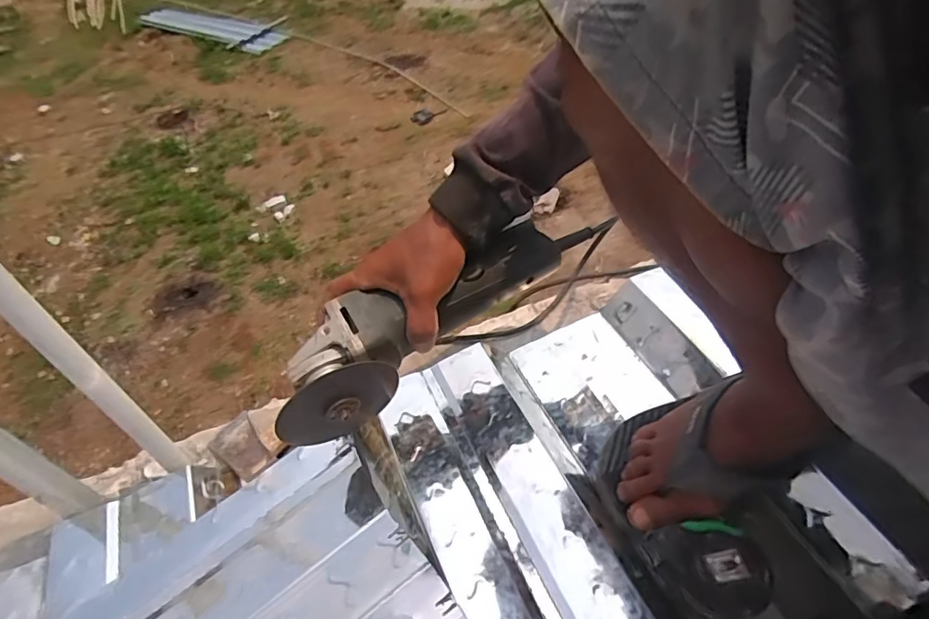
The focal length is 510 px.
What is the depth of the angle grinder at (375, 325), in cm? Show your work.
Edges: (276, 434), (608, 226)
True size ≈ 34.9 cm
Size in the image = sqrt((608 - 276)^2 + (434 - 226)^2) = 392 px
Depth = focal length * true size / size in the image = 510 * 34.9 / 392 = 45.4 cm
